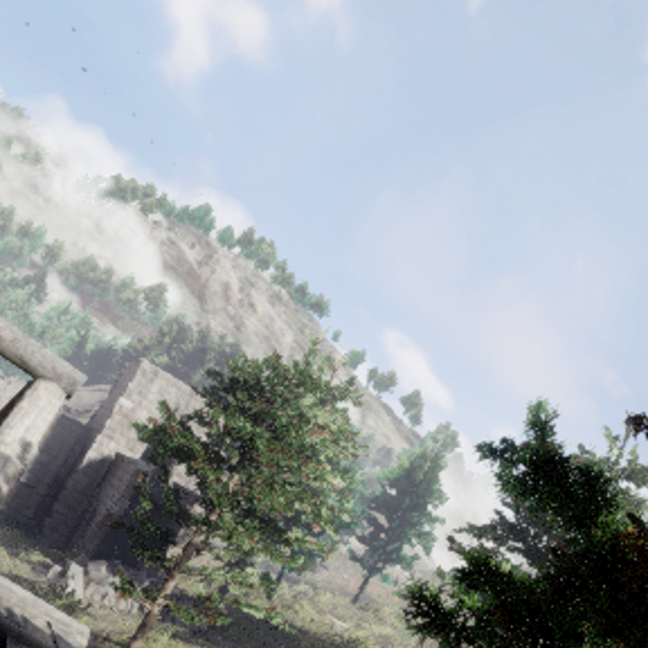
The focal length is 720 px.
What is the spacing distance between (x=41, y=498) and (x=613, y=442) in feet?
87.9

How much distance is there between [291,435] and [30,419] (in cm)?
911

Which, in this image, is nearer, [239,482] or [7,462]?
[7,462]

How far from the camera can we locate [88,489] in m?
33.8

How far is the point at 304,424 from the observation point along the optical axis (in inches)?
706

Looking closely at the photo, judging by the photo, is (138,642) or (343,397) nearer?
(138,642)

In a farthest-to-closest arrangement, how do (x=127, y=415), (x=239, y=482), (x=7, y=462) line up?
(x=127, y=415) → (x=239, y=482) → (x=7, y=462)

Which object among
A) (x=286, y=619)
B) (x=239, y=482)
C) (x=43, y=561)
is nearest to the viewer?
(x=239, y=482)

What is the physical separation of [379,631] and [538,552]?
1911cm

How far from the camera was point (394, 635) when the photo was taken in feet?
118

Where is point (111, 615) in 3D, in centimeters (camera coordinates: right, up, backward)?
(-679, -936, -2197)

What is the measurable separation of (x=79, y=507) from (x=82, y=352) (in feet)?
155

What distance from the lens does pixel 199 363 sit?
7268 cm

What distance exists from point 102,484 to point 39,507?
4.61 m

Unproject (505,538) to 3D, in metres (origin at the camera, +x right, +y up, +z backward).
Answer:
(5.53, -6.60, -20.99)

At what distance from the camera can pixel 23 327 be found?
76.4m

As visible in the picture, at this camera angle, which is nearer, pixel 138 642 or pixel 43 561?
pixel 138 642

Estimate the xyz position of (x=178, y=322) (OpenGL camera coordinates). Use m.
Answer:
(-14.76, -0.45, -75.22)

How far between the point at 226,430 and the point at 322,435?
2.89m

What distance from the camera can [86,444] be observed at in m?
35.7

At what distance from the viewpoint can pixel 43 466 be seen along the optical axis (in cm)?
3546

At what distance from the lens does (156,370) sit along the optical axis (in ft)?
117

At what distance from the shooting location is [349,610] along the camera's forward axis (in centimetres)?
3822
